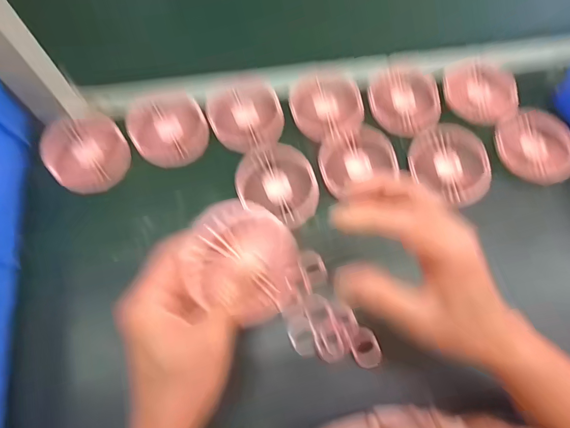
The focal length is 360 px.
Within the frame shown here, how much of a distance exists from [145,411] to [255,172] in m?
0.262

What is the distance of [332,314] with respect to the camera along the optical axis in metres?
0.365

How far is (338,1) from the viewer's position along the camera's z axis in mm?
855

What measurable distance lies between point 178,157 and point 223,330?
0.249m

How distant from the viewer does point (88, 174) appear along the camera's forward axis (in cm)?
41.4

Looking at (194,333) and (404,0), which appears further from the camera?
(404,0)

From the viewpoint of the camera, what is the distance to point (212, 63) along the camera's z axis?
36.43 inches

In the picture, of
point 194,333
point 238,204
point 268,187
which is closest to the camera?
point 194,333

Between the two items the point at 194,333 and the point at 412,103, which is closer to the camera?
the point at 194,333

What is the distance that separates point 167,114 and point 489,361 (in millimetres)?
407

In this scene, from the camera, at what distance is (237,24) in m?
0.903

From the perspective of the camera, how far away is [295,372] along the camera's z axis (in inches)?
18.08

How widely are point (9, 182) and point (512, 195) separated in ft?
1.868

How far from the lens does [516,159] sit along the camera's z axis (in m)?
0.420

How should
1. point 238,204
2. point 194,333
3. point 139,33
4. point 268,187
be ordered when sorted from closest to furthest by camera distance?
1. point 194,333
2. point 238,204
3. point 268,187
4. point 139,33

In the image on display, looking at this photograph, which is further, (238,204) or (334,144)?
(334,144)

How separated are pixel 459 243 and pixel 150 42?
0.855 meters

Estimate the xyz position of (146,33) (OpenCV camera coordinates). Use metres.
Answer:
(-0.323, -0.421, 0.830)

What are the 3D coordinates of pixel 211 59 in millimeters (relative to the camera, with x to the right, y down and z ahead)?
(-190, -398, 921)

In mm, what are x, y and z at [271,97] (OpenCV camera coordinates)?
(-17, -144, 442)

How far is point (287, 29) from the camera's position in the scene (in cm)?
91.0

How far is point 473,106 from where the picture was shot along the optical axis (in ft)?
1.457

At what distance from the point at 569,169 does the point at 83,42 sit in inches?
34.86
